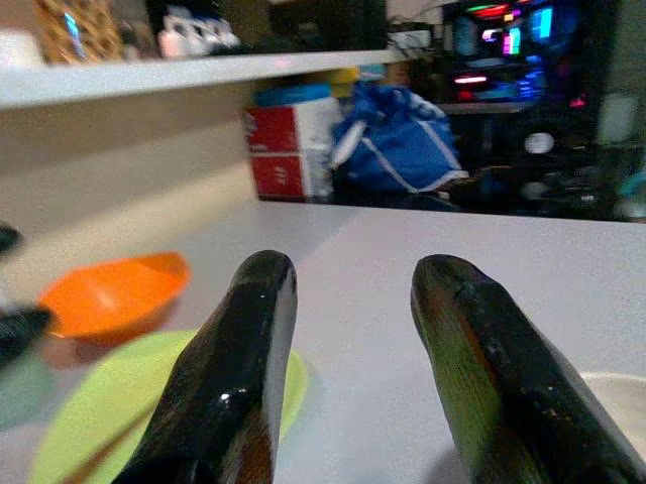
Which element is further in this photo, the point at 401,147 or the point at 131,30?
the point at 401,147

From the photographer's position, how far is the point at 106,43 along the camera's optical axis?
22.15 inches

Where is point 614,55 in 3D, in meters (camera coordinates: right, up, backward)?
(0.681, 0.425, -0.956)

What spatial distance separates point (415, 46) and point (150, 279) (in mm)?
1093

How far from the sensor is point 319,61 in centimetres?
86.8

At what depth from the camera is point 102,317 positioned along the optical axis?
0.51 meters

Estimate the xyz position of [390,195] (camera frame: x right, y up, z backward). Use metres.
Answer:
(0.147, 0.093, -0.902)

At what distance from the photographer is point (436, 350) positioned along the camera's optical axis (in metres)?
0.09

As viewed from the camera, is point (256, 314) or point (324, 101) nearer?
point (256, 314)

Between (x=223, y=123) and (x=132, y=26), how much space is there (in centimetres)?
29.5

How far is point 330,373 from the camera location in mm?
374

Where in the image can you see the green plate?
(110, 402)

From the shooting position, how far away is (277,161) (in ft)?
3.07

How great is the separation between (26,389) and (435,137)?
79.3 centimetres

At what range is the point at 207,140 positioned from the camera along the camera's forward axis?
34.06 inches

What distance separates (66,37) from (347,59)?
59.9 centimetres

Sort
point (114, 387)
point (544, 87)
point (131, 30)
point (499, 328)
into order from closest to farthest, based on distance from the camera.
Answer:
point (499, 328) < point (114, 387) < point (131, 30) < point (544, 87)

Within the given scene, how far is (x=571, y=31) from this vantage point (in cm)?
101.2
